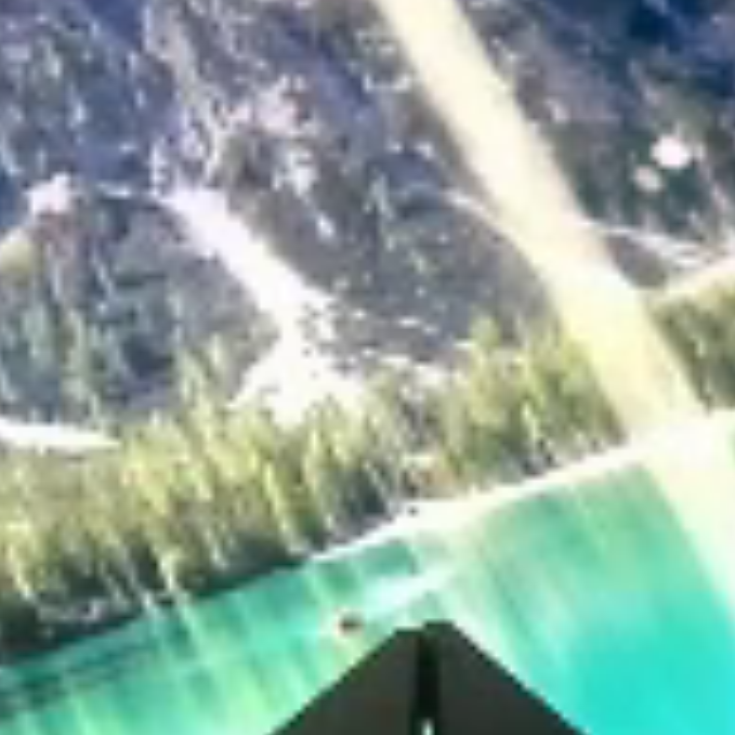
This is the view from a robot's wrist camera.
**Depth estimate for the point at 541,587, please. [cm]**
69.5 cm

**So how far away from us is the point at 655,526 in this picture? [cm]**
72.9 cm

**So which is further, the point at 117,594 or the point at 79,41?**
the point at 79,41

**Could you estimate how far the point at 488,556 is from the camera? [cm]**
69.4 cm

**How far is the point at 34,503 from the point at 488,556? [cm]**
17.4 cm

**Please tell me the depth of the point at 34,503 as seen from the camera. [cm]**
64.1 cm

